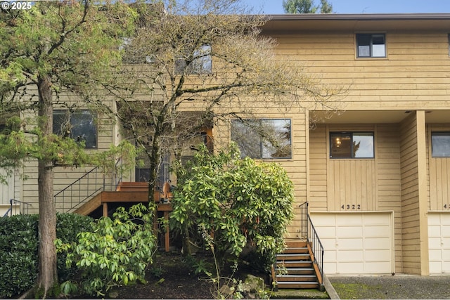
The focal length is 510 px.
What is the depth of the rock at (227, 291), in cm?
988.3
